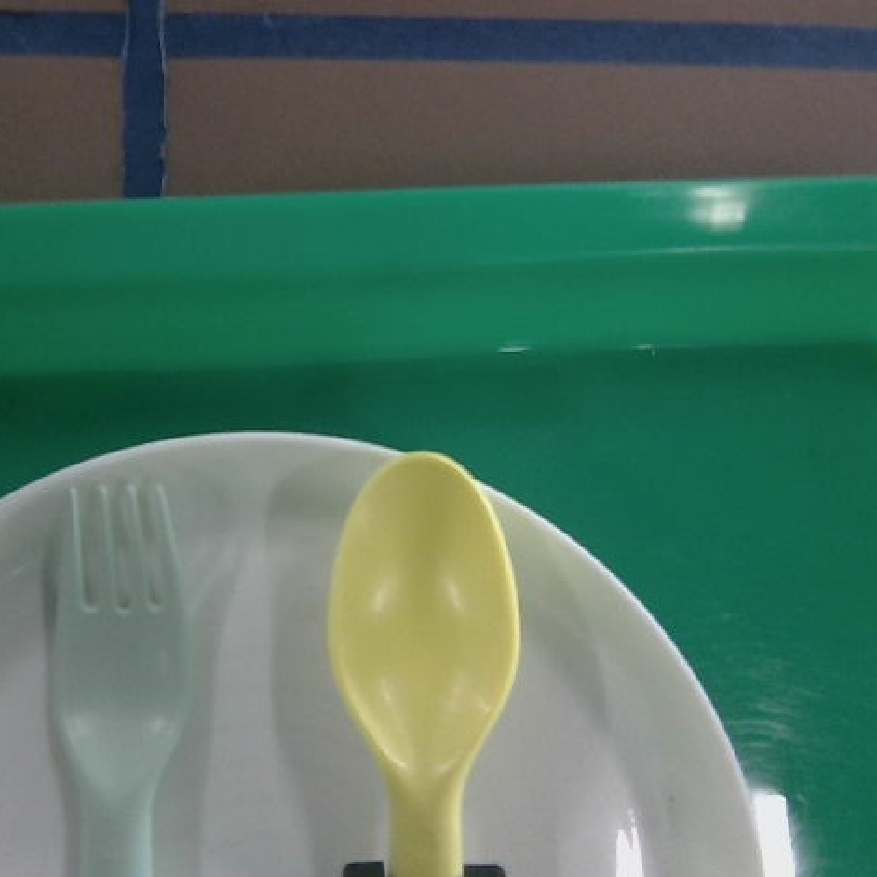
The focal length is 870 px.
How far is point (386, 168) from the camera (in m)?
0.187
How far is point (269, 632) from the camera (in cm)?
17.3
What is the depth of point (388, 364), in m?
0.182
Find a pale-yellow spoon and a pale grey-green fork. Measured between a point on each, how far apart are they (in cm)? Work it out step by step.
Pale-yellow spoon: at (423, 624), depth ≈ 15.8 cm
Pale grey-green fork: at (118, 708), depth ≈ 16.4 cm
Offset across the image ≈ 6.0 cm
Depth offset = 16.4 - 15.8 = 0.6 cm
Straight-line distance = √(offset across the image² + depth offset²) = √(6.0² + 0.6²) = 6.0 cm
